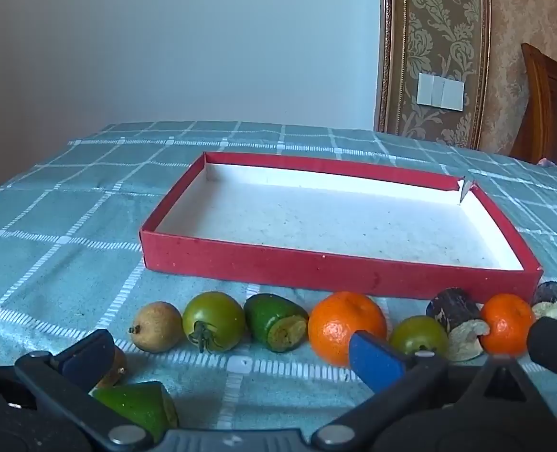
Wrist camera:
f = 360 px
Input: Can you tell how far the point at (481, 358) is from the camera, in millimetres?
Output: I'd say 195 mm.
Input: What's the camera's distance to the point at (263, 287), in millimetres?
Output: 247 mm, roughly.
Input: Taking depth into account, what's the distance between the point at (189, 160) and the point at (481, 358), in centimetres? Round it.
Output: ~43 cm
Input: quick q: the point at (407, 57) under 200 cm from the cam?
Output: yes
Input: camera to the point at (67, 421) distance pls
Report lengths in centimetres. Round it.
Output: Approximately 6 cm.
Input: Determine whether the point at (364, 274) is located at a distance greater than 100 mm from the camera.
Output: yes
